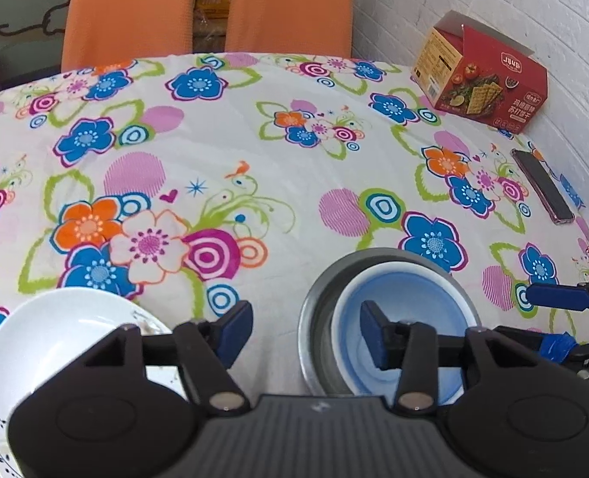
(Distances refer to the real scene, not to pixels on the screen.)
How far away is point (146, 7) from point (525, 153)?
3.043 ft

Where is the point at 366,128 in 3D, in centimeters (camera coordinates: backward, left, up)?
(-39.5, -9.2, 14.4)

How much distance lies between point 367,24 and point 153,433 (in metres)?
1.231

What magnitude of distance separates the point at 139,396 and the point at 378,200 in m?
0.306

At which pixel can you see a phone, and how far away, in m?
[542,185], 0.419 m

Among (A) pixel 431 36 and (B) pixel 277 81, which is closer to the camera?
(B) pixel 277 81

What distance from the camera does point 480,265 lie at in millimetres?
309

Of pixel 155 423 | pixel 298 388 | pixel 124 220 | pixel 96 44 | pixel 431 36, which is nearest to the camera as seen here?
pixel 155 423

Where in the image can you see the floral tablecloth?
[270,159]

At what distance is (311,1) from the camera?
0.739 meters

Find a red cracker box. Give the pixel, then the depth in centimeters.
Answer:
(481, 75), 40.7 centimeters

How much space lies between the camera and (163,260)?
246mm

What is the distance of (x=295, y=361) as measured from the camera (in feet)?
0.736

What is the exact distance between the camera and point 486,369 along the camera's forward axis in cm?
6.4

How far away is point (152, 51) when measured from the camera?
2.241 feet

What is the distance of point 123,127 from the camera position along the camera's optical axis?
0.315m

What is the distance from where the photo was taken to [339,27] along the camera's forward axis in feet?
2.658

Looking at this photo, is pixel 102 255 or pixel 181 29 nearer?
pixel 102 255

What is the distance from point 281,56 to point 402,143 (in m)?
0.247

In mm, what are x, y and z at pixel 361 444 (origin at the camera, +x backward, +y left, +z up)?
(-46, -11, -36)

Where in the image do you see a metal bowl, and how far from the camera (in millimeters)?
(319, 308), 204 millimeters
